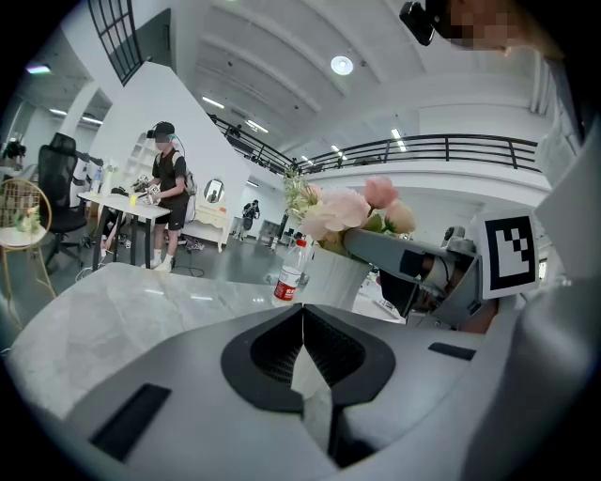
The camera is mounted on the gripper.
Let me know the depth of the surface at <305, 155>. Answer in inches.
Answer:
313.8 in.
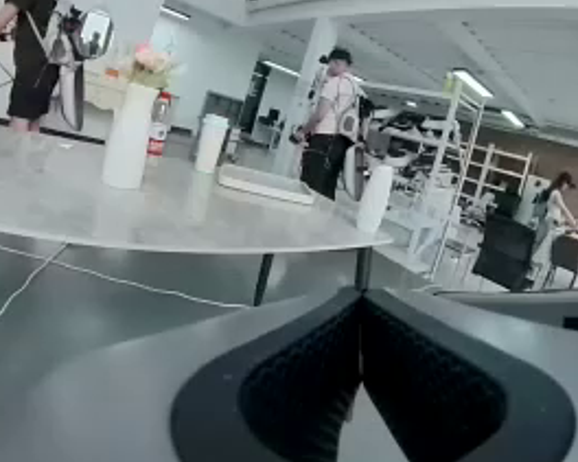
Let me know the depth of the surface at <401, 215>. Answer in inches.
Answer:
125.3 in.
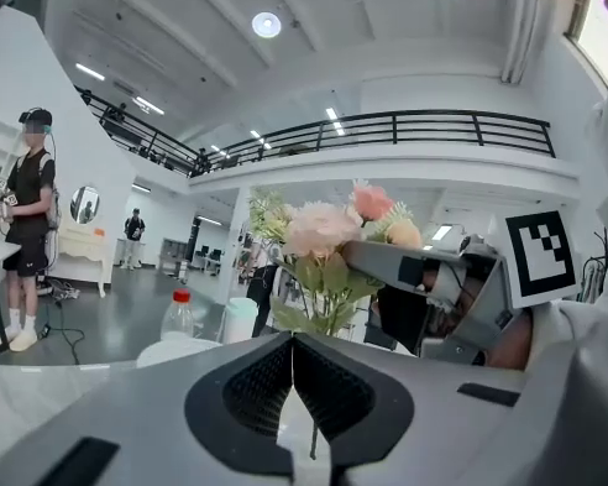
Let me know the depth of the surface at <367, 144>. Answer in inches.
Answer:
115.3 in.
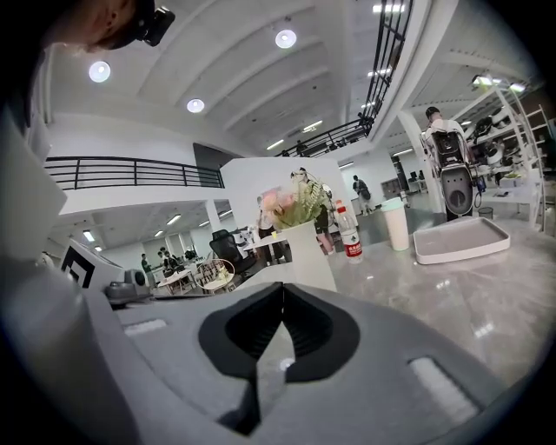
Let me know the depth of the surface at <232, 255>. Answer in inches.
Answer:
95.1 in.
